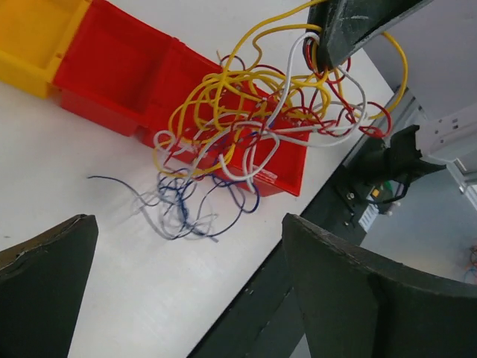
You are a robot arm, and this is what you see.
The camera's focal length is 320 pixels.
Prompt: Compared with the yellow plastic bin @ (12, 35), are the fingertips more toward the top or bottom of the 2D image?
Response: bottom

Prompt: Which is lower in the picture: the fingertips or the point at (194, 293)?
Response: the point at (194, 293)

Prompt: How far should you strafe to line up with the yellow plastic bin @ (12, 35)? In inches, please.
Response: left by 9.4

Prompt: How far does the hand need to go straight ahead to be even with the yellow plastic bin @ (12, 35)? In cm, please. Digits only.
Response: 33.7

